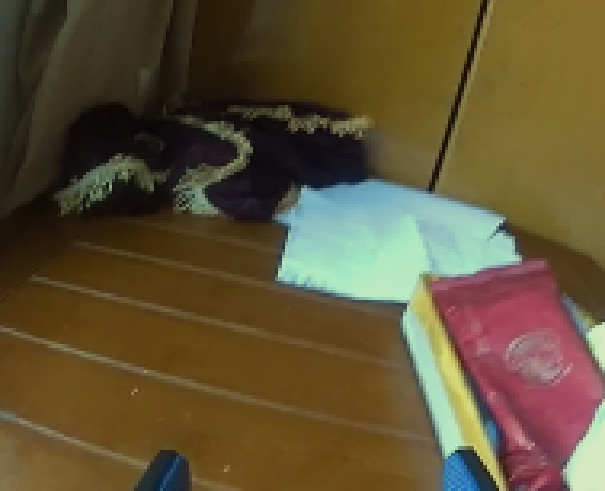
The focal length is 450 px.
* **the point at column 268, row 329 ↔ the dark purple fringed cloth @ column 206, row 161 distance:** 229 mm
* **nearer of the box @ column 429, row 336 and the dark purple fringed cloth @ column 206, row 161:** the box
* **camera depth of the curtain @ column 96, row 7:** 364 mm
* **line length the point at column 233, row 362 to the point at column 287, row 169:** 309 mm
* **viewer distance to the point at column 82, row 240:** 379 mm
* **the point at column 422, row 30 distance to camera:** 587 mm
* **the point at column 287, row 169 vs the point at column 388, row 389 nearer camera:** the point at column 388, row 389
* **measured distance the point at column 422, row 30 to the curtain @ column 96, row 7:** 432 mm
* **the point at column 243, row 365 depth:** 273 mm
